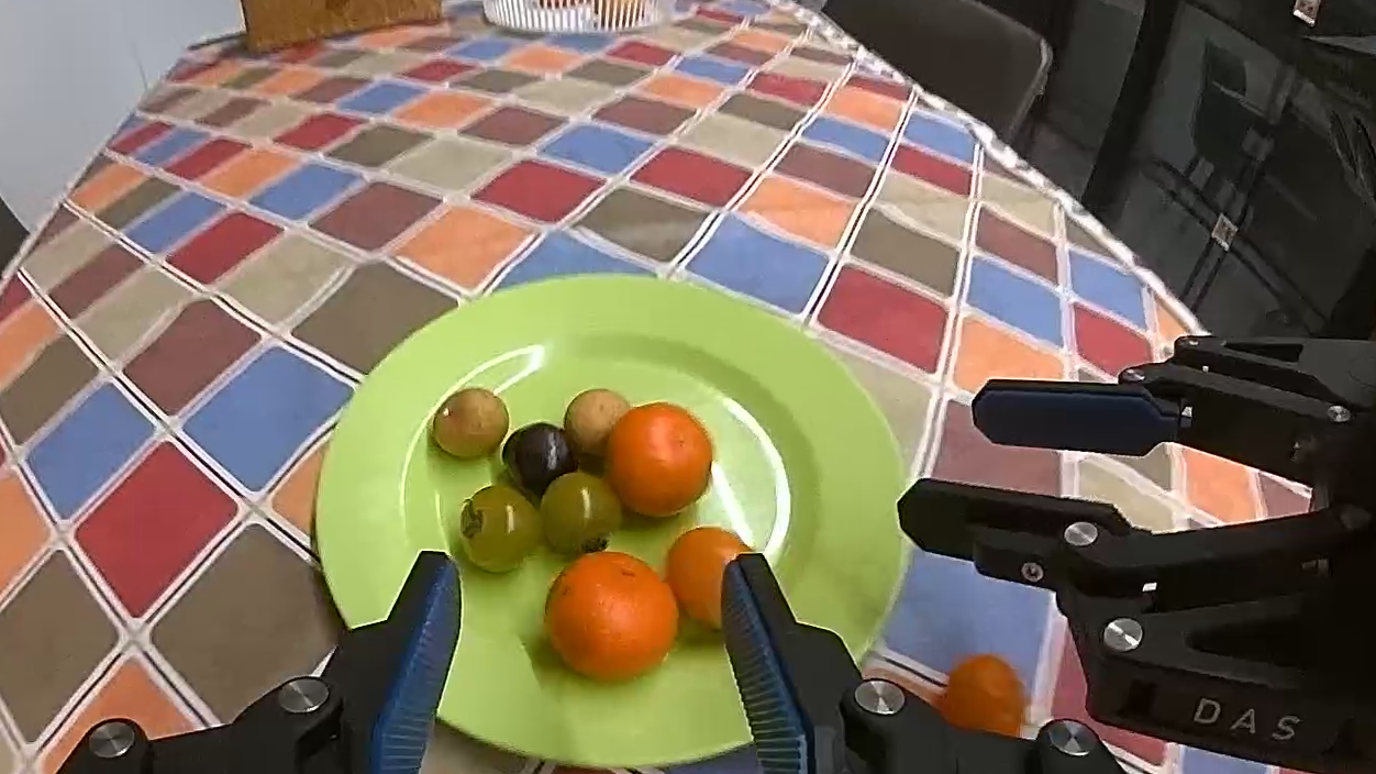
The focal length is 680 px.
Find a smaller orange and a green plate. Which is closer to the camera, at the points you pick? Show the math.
Smaller orange: at (698, 561), depth ≈ 20.2 cm
Green plate: at (808, 466), depth ≈ 25.6 cm
Compare the depths: 20.2 < 25.6
Answer: smaller orange
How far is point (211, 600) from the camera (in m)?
0.221
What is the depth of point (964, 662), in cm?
18.8
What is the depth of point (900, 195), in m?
0.435
